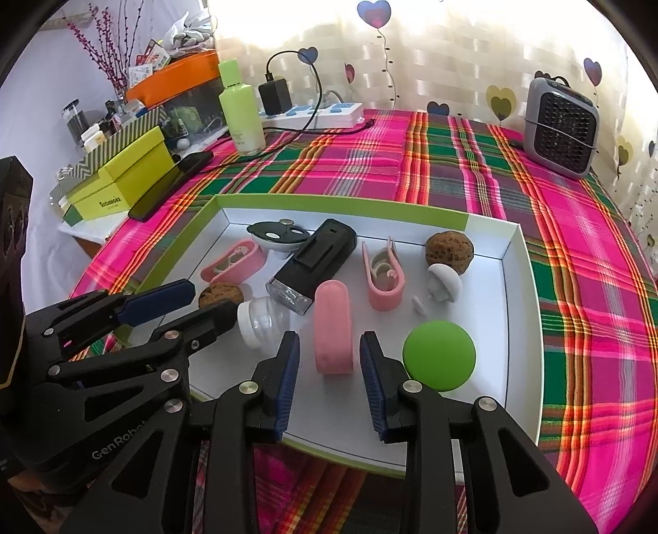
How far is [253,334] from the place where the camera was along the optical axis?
12.6 centimetres

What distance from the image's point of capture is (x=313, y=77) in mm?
429

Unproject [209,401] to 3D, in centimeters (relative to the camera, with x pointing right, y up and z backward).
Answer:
(-3.9, -4.2, -7.0)

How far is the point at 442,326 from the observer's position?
10.3 centimetres

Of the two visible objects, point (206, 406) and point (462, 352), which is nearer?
point (206, 406)

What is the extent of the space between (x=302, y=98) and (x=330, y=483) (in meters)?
0.63

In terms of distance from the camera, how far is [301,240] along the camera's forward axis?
0.549 ft

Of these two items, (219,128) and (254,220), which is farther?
(219,128)

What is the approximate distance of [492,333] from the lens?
0.12m

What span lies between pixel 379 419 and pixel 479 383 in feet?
0.24

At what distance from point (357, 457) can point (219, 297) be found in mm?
118

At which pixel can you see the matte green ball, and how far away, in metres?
(439,354), 0.095 metres

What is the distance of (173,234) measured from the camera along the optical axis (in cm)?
24.1

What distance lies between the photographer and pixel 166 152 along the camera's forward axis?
37.6 centimetres

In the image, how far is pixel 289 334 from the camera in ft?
0.38

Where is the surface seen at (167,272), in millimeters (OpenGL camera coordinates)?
(-122, 3, -166)

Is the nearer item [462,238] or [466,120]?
[462,238]

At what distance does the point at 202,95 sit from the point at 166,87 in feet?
0.30
